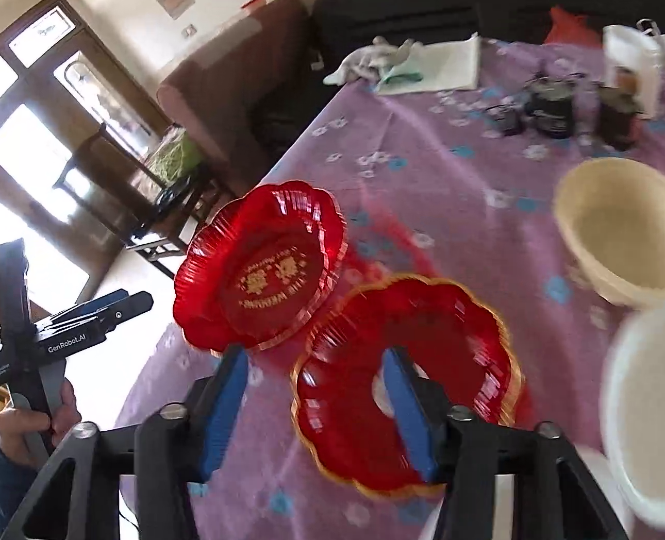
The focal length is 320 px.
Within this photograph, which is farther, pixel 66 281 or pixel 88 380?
pixel 66 281

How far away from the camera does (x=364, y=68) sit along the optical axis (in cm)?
50.5

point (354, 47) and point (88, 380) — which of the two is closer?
point (354, 47)

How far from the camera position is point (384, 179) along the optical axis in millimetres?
362

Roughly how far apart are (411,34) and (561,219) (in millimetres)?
1361

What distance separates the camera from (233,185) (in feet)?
4.827

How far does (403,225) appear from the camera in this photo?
31.4cm

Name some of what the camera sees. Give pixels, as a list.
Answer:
- white carton [631,62]

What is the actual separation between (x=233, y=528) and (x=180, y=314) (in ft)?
0.726

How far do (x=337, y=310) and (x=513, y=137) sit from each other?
11.59 inches

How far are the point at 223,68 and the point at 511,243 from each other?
1.346 metres

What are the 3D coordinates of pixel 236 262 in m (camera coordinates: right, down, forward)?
(-0.115, -0.009, 0.367)

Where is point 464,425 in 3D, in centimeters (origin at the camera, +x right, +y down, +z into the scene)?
(3.5, 4.1, 7.1)

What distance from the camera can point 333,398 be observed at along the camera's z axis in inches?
9.05

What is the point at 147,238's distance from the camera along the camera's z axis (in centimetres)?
126.3

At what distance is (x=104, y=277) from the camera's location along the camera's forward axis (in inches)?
97.99

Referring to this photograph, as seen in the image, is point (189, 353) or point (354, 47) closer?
point (189, 353)

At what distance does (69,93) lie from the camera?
5.914 feet
